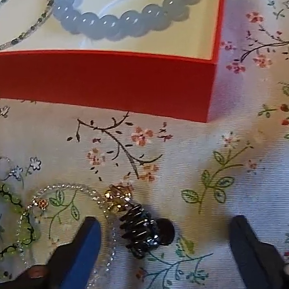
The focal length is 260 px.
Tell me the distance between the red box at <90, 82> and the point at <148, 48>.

3.1 centimetres

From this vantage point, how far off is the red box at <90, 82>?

11.5 centimetres

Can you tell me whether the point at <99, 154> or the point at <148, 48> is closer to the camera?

the point at <148, 48>

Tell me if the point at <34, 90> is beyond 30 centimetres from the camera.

no

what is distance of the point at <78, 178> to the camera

14.0 centimetres

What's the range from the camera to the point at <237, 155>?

12.5 centimetres

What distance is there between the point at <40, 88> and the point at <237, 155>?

11.2 centimetres

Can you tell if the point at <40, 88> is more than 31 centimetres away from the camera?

no

